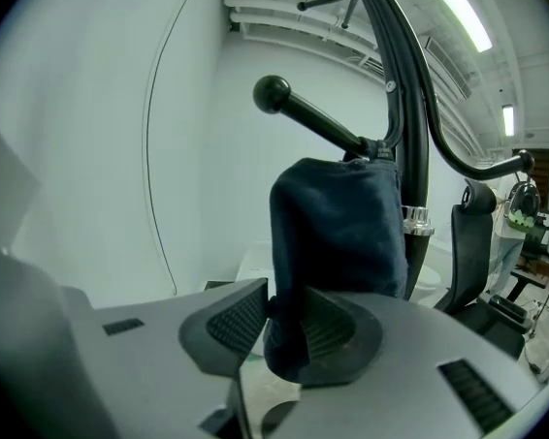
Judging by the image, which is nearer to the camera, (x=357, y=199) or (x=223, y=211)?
(x=357, y=199)

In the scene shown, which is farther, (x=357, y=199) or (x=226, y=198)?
(x=226, y=198)

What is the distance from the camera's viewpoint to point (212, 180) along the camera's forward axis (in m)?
1.24

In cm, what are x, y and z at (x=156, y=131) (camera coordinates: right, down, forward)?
(-53.8, -38.6, 49.4)

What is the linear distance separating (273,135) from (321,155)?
515 millimetres

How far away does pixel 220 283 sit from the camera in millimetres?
1380

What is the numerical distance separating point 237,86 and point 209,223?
1.35m

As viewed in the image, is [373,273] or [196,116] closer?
[373,273]

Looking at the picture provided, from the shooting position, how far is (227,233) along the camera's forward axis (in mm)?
1356

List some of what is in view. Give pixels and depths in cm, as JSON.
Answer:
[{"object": "ball-tipped peg", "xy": [273, 93], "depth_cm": 7.7}]

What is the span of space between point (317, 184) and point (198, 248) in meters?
1.31

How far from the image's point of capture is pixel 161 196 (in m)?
0.62

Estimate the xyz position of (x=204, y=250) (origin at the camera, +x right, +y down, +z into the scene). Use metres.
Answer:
(-0.684, 0.307, 1.352)

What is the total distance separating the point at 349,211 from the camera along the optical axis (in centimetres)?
8.9

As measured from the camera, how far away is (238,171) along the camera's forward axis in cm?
125.9

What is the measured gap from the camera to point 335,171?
0.09 metres

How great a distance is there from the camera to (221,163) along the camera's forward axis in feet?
4.01

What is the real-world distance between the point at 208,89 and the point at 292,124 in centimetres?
85.9
